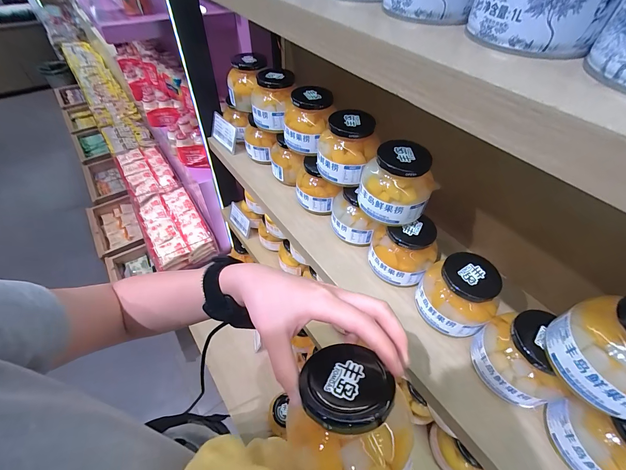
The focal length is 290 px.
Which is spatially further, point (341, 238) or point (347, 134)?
point (341, 238)

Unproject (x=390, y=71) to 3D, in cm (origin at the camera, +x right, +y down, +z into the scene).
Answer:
(5.3, -11.2, 19.9)

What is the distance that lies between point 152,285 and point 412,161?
0.32 meters

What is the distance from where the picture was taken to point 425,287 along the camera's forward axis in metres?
0.37

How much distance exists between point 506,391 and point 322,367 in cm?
23.5

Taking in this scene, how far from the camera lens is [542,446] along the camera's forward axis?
0.992ft

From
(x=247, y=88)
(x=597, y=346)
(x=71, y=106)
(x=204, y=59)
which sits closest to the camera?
(x=597, y=346)

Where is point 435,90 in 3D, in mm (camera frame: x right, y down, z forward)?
(77, -90, 180)

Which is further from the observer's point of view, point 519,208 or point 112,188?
point 112,188

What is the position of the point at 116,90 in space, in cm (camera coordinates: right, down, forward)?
(-110.5, -81.3, 162.4)

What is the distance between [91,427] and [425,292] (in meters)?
0.35

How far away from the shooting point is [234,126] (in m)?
0.62

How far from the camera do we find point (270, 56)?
724 millimetres

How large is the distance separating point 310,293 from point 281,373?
6.0 centimetres

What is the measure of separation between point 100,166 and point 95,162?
0.101 feet

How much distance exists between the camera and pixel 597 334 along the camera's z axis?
242 mm

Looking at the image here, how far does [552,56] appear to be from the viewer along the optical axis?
0.563 feet

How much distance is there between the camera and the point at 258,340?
0.77 meters

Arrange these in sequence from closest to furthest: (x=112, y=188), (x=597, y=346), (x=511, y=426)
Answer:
(x=597, y=346) → (x=511, y=426) → (x=112, y=188)

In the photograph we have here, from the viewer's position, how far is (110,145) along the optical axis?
1.24 meters

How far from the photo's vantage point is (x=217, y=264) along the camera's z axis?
0.27m

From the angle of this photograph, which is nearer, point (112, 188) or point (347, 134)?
point (347, 134)

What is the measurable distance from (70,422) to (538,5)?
14.77 inches
